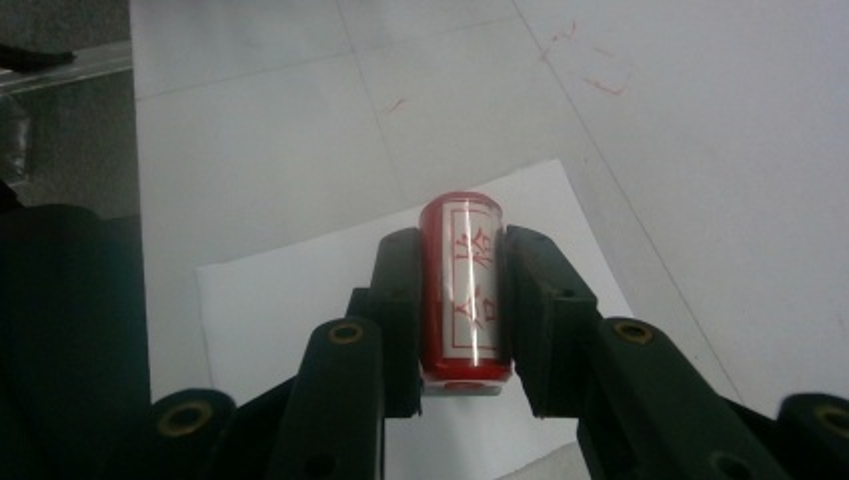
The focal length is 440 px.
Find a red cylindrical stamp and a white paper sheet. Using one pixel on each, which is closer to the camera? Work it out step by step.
Red cylindrical stamp: pixel (463, 355), depth ≈ 8.4 cm
White paper sheet: pixel (273, 295), depth ≈ 16.5 cm
Depths: 8.4 < 16.5
Answer: red cylindrical stamp
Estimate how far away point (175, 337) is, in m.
0.160
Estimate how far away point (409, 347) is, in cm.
7.6
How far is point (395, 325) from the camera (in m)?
0.076
